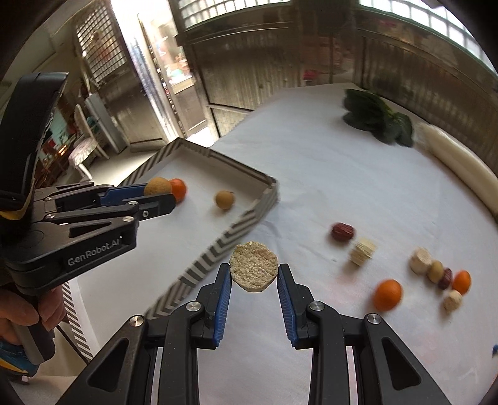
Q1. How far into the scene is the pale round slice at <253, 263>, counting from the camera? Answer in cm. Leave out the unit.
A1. 11.6

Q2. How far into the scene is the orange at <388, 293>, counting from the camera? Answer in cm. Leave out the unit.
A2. 13.2

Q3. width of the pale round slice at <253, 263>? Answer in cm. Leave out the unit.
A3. 3.0

